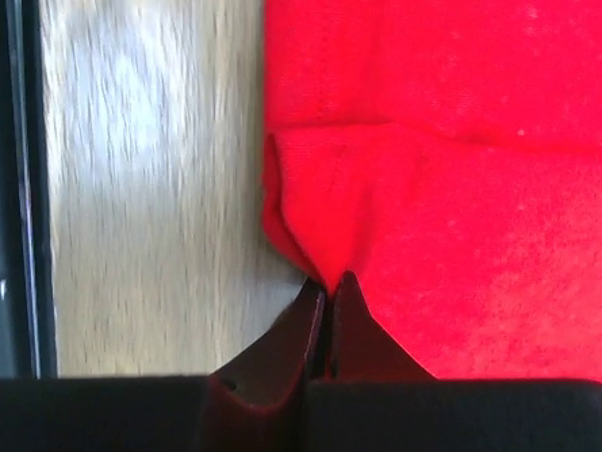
Q1. For this image, determine the depth of point [399, 303].
A1. 15.9 cm.

Q2. What's the spatial distance between point [100, 60] and point [535, 440]?
A2. 12.1 cm.

Q3. Tell me the distance from the viewpoint to point [489, 56].
A3. 12.7 cm.

Q4. Camera-to-point [104, 362] range?
A4. 16.3 cm.

Q5. From this vantage point, how far off is point [535, 440]?
A5. 3.0 cm.

Q6. does the camera sit more than 6 cm from point [108, 180]
Write 1 for yes and 0 for no.
A6. 1

Q7. Looking at this photo, what's the depth of point [100, 60]?
A7. 12.3 cm.

Q8. What's the depth to point [134, 263]?
A8. 14.8 cm.

